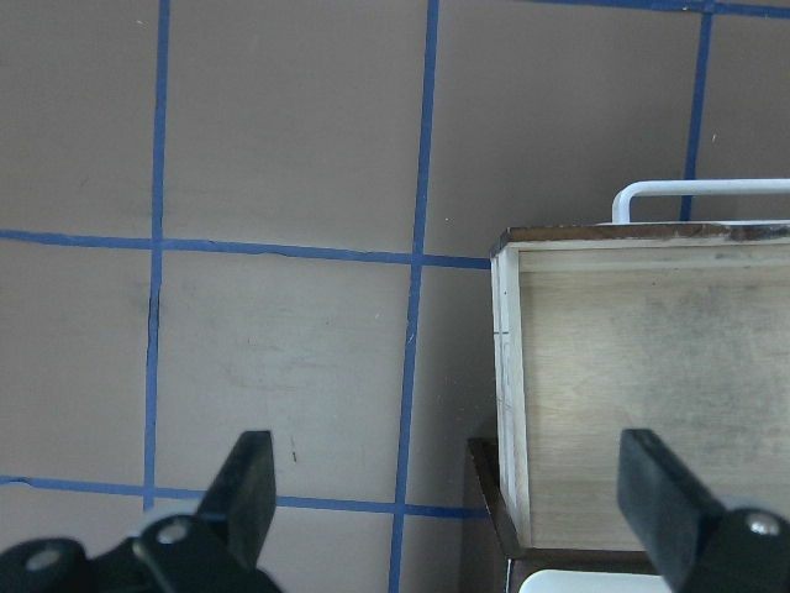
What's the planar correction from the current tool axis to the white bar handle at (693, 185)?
right by 17.8 centimeters, up by 6.3 centimeters
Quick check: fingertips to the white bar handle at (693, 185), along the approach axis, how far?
25.4 centimeters
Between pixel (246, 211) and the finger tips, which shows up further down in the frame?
the finger tips
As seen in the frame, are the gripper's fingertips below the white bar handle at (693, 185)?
yes
